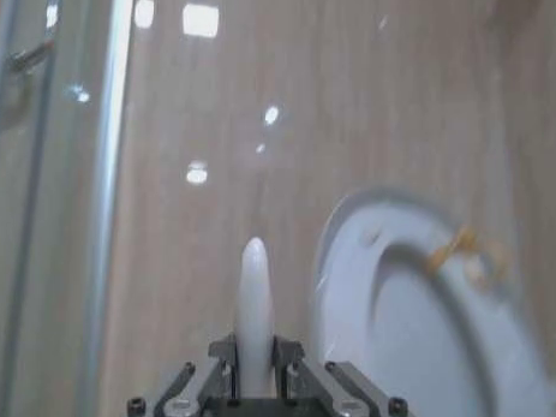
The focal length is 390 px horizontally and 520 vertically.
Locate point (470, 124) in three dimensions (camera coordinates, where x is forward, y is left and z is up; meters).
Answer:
(1.185, -0.549, 0.181)

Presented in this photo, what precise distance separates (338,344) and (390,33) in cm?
86.6

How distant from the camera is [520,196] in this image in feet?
3.660

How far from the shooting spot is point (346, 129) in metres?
1.109

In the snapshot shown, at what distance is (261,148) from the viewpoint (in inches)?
41.58

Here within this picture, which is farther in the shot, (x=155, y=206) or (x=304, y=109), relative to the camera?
(x=304, y=109)

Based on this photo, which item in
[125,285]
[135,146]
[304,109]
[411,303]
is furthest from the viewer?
[304,109]

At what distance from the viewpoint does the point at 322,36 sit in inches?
46.51

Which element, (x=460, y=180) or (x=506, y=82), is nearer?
(x=460, y=180)

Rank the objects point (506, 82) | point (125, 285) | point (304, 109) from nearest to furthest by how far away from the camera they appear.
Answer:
1. point (125, 285)
2. point (304, 109)
3. point (506, 82)

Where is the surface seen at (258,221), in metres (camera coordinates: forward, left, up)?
(1.009, 0.053, -0.026)

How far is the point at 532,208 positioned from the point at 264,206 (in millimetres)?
704

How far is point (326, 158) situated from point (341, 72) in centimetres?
21.7

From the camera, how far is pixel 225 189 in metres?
1.015

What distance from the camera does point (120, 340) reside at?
87.1 centimetres

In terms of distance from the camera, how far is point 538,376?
2.141ft

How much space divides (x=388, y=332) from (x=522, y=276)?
1.842 ft

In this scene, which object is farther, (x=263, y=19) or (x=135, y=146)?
(x=263, y=19)

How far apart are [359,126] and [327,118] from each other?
9.3cm

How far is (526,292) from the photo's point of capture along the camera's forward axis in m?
1.050

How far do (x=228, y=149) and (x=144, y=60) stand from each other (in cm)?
30.2

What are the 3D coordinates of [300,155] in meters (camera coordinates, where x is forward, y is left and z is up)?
(1.068, -0.057, 0.106)

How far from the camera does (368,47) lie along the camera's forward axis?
1.206 metres
